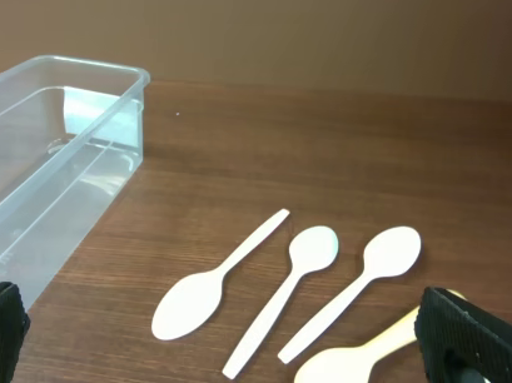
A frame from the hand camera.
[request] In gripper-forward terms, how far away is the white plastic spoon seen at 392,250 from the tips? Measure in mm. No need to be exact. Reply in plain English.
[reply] The forward distance from the fingertips along the tool axis to the white plastic spoon seen at 392,250 is 204 millimeters.
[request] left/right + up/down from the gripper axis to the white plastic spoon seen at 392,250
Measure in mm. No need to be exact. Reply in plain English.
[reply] Aligning the claw with the white plastic spoon seen at 392,250 in the gripper's own frame takes 142 millimeters right and 141 millimeters down.
